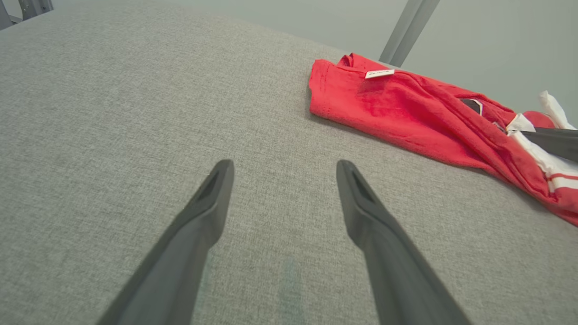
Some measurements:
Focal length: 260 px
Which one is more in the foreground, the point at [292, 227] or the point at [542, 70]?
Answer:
That would be the point at [292, 227].
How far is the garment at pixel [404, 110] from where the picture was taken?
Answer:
Looks like 254 mm.
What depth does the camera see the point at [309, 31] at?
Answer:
I'd estimate 675 mm.
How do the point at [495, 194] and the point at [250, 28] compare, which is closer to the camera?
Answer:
Should be the point at [495, 194].
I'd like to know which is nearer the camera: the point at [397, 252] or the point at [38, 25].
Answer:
The closer one is the point at [397, 252].
